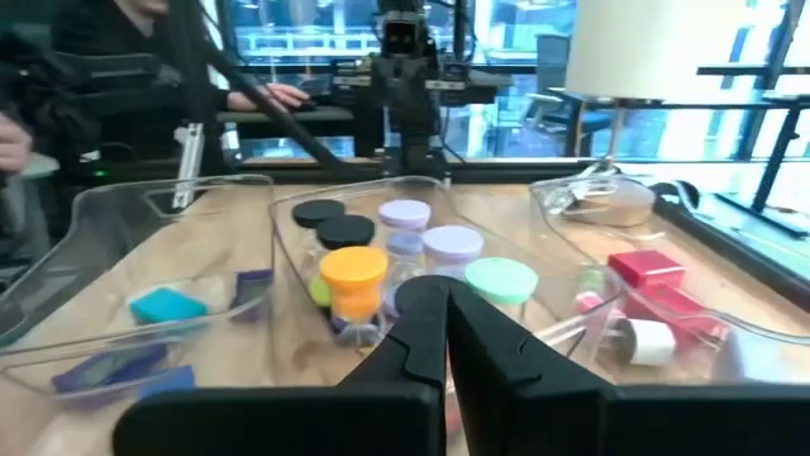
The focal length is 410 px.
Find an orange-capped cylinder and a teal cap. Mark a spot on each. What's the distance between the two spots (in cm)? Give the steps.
Orange-capped cylinder: at (356, 265), depth ≈ 26.1 cm
Teal cap: at (501, 278), depth ≈ 25.3 cm
Offset across the image ≈ 9.1 cm
Depth offset = 26.1 - 25.3 = 0.8 cm
Total distance = √(offset across the image² + depth offset²) = √(9.1² + 0.8²) = 9.1 cm
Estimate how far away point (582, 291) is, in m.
0.392
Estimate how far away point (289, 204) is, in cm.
63.1
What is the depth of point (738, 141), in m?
3.455
